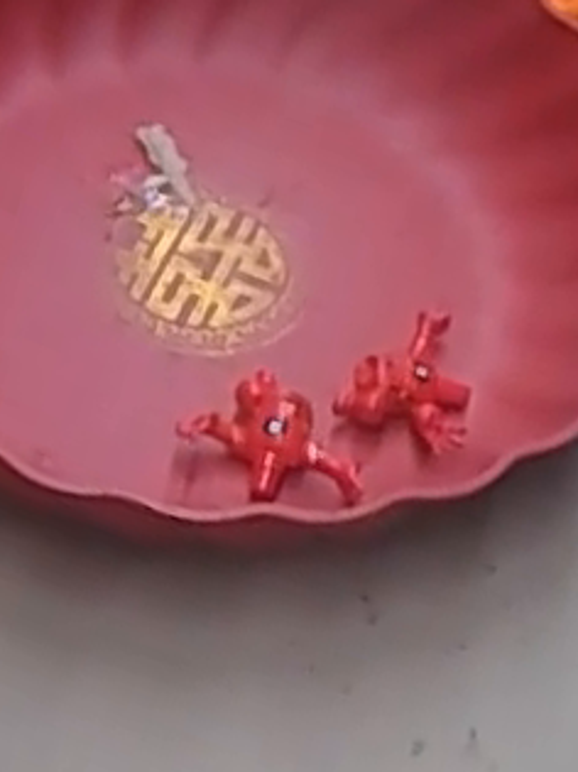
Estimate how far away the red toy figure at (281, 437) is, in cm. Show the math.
Opposite edges: (235, 388), (360, 500)
Real span ≈ 4.5 cm
Apparent span = √((360 - 235)² + (500 - 388)²) = 168 px
Focal length ≈ 1540 px
Depth = focal length × real span / apparent span = 1540 × 4.5 / 168 = 41.2 cm
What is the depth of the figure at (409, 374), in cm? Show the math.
Opposite edges: (425, 311), (426, 452)
Real span ≈ 4.0 cm
Apparent span = √((426 - 425)² + (452 - 311)²) = 141 px
Depth = focal length × real span / apparent span = 1540 × 4.0 / 141 = 43.7 cm
